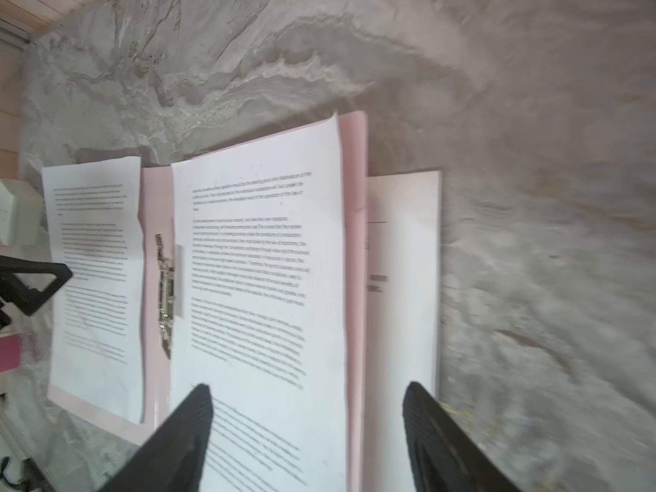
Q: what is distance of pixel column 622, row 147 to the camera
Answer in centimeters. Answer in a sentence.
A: The distance from the camera to pixel column 622, row 147 comes out to 14.8 cm.
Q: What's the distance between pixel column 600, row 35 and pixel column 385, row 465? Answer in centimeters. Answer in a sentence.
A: Between pixel column 600, row 35 and pixel column 385, row 465, the distance is 26.4 cm.
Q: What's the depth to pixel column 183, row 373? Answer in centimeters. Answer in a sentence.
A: From where the picture was taken, pixel column 183, row 373 is about 27.5 cm away.
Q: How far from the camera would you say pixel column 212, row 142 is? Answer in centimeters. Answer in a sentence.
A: In this image, the depth of pixel column 212, row 142 is roughly 26.4 cm.
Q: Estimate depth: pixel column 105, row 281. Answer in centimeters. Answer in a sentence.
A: Along the camera's viewing axis, pixel column 105, row 281 is 34.5 cm out.
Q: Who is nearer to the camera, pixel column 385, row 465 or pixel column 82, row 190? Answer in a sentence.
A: Of pixel column 82, row 190 and pixel column 385, row 465, the one nearer the lens is pixel column 385, row 465.
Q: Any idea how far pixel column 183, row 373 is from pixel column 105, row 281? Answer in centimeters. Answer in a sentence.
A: The segment joining pixel column 183, row 373 and pixel column 105, row 281 has a length of 18.2 cm.
